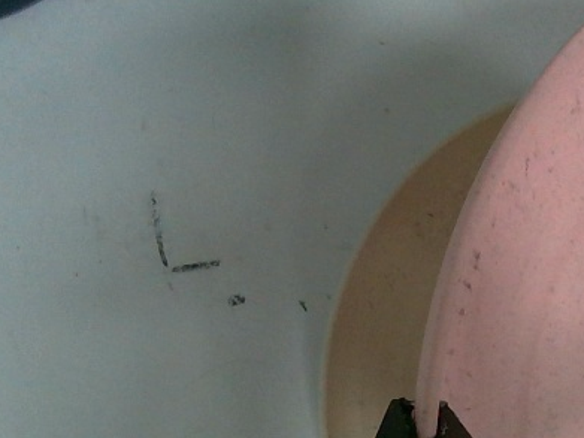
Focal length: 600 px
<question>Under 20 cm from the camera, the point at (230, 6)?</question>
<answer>no</answer>
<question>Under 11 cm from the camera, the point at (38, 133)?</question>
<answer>no</answer>
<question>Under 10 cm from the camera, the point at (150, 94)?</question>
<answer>no</answer>
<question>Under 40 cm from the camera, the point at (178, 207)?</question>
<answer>yes</answer>
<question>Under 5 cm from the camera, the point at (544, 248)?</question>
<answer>no</answer>
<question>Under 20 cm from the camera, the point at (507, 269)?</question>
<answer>yes</answer>
